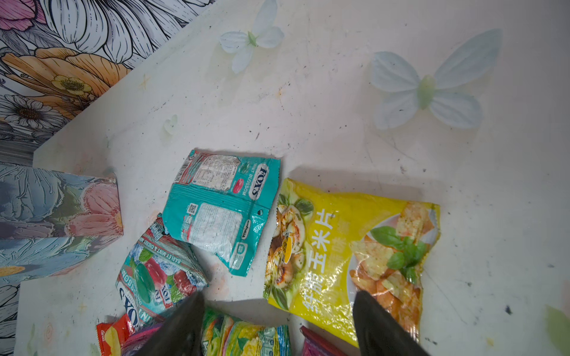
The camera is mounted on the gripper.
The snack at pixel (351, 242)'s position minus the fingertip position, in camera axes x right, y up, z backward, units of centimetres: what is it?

(6.0, 0.6, -7.5)

